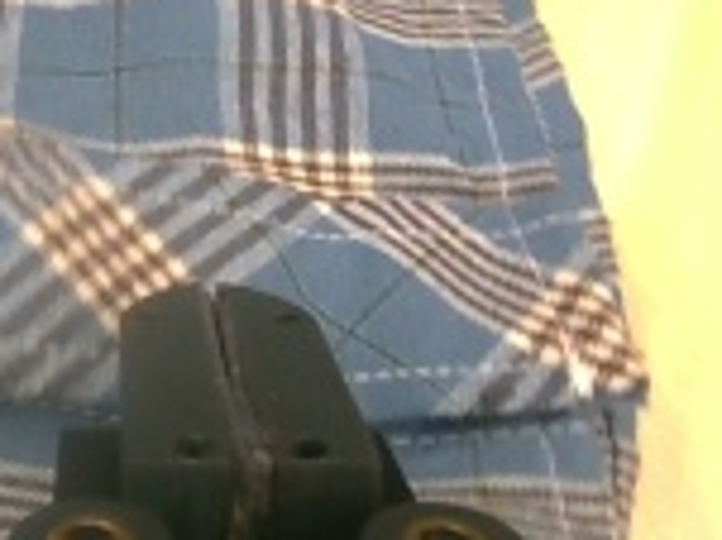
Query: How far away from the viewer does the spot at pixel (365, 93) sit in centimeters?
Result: 13.0
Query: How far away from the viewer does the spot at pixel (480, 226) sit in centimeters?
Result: 11.8
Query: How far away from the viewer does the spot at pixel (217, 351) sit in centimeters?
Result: 9.0
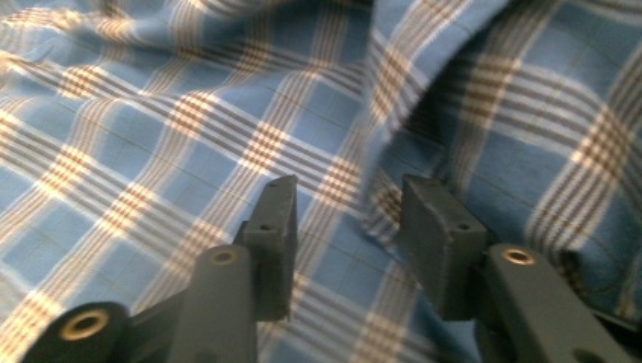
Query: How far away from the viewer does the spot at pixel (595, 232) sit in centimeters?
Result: 8.6
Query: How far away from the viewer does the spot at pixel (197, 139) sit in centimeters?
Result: 15.2
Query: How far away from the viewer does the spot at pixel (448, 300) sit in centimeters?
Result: 7.6
